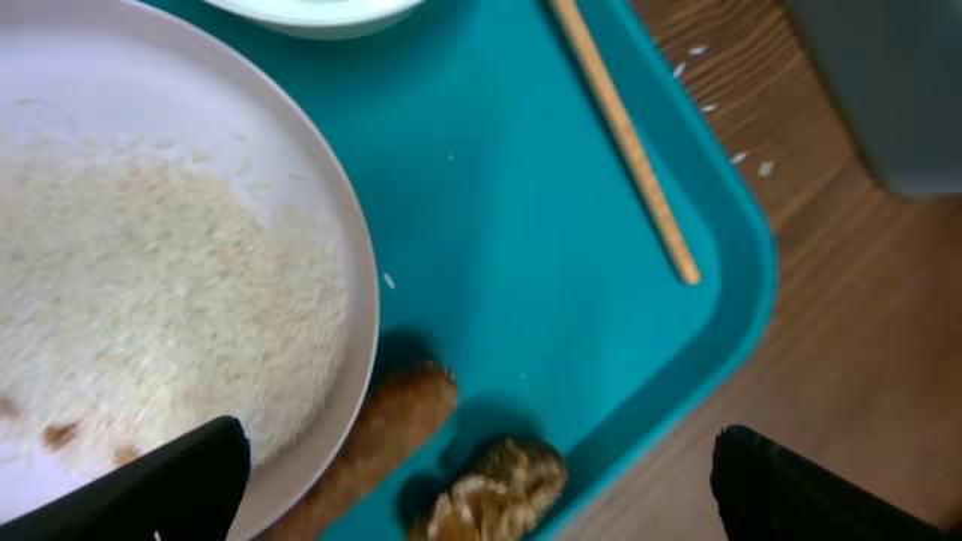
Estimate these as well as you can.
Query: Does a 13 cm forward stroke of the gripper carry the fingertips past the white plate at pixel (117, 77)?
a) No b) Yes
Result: b) Yes
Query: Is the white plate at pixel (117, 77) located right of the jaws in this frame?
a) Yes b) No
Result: b) No
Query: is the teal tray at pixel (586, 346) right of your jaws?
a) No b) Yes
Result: b) Yes
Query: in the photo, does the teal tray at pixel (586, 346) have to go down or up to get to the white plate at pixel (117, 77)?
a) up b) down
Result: a) up
